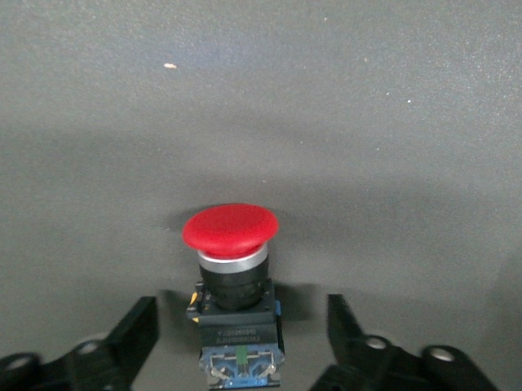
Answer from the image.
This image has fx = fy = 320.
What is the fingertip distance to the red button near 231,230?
roughly 2.6 inches
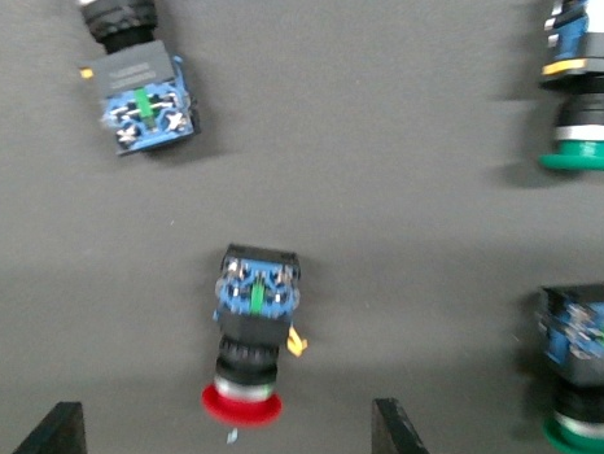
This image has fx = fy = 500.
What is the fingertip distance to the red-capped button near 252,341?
roughly 2.4 inches
